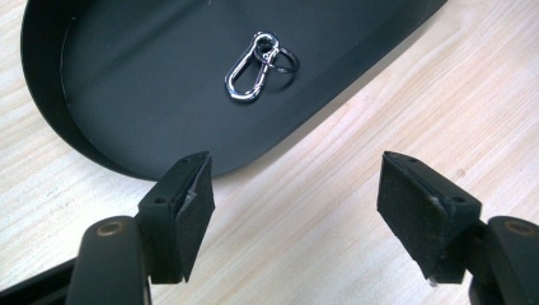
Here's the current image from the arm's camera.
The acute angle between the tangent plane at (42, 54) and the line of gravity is 1°.
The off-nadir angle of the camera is 11°.
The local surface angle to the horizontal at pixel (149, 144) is 1°.
